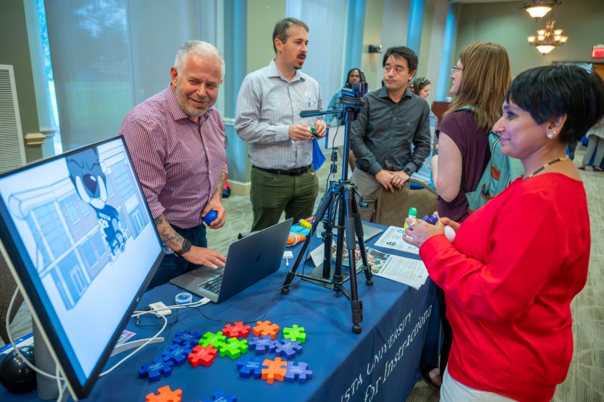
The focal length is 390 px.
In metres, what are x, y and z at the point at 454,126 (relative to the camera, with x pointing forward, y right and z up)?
(1.51, 0.59, 0.29)

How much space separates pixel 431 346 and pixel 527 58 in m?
11.6

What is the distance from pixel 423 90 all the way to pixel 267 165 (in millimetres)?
3242

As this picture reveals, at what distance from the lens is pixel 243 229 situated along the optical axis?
3.74 metres

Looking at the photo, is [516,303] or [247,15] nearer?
[516,303]

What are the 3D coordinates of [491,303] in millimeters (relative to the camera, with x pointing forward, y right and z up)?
(825, 406, -218)

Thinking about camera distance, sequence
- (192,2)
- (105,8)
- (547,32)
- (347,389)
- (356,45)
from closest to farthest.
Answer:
(347,389) → (105,8) → (192,2) → (356,45) → (547,32)

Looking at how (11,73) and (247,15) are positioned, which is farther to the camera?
(247,15)

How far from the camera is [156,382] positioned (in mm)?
872

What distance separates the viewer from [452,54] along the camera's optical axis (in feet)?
38.3

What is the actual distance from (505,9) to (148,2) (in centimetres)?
1074

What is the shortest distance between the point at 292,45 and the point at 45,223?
6.44 ft

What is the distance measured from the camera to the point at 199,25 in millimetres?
4137

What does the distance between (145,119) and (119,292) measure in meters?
0.75

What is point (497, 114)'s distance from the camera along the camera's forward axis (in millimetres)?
1518

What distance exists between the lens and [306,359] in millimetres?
957

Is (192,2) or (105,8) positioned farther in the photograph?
(192,2)

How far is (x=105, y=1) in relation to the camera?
311cm

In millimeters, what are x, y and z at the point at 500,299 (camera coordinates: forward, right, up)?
(814, 420, -208)

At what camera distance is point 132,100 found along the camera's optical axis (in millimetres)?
3535

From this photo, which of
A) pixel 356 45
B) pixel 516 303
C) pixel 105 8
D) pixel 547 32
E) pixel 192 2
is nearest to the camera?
pixel 516 303

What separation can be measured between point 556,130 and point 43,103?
10.9ft

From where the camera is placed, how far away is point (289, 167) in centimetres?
237
